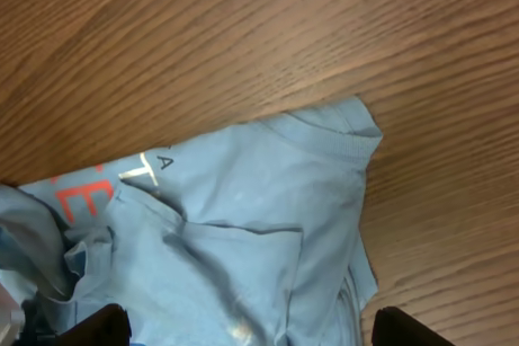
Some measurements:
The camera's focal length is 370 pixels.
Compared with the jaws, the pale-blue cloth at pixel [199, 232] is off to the left.
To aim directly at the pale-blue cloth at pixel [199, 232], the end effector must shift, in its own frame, down.
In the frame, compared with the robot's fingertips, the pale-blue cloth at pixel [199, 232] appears higher.
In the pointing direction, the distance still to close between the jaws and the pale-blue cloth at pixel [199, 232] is 18 centimetres.
